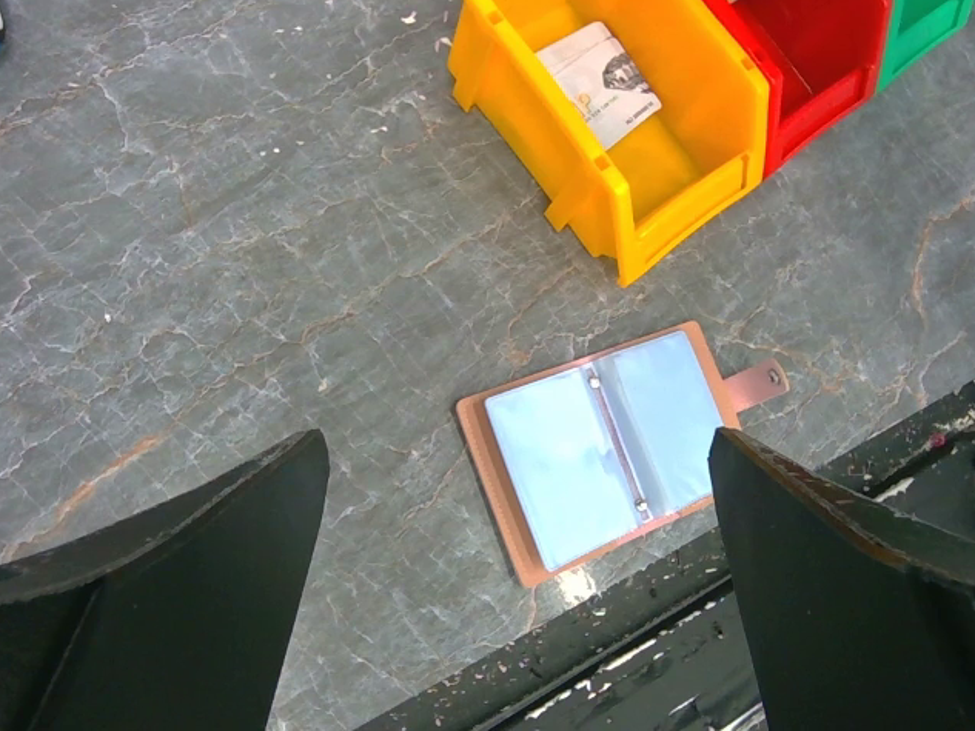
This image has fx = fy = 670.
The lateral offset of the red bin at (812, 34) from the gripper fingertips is 19.6 cm to the right.
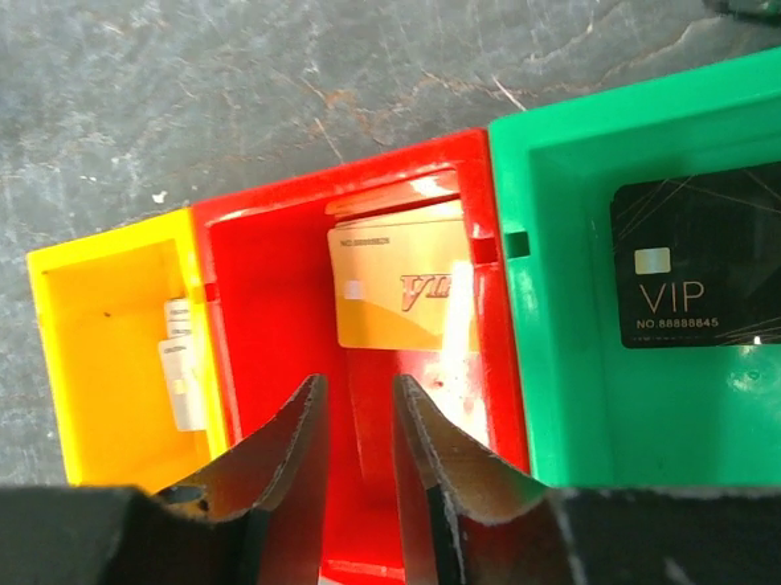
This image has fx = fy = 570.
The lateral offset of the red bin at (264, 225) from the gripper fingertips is 3.9 cm to the left.
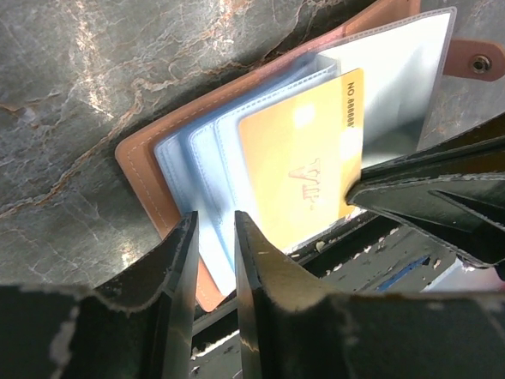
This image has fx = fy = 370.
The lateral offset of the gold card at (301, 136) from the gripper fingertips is 3.4 cm to the right.
